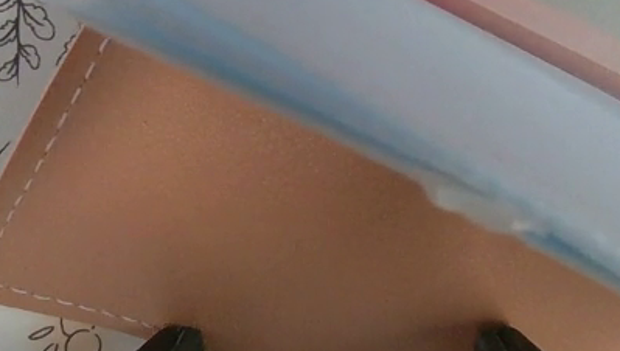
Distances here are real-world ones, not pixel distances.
1. How far off is the spot at pixel (510, 41) from the spot at pixel (602, 111)?
1.7 cm.
2. So is the spot at pixel (20, 174) further from the camera than 6.8 cm, would you say? Write 1 for yes and 0 for no.
1
3. Range to the spot at pixel (52, 257)?
9.6 cm.
4. Estimate how far the spot at pixel (20, 174) lies from the spot at pixel (52, 257) in the physical scene.
1.2 cm.
5. Tell me how far into the scene the spot at pixel (543, 34) sits, measured from the camera.
10.0 cm.
6. Based on this photo, what's the distance between the spot at pixel (5, 227) and the spot at pixel (90, 300)?
1.6 cm.
7. Where along the depth axis is the spot at pixel (602, 111), counting from the camera?
10.0 cm.
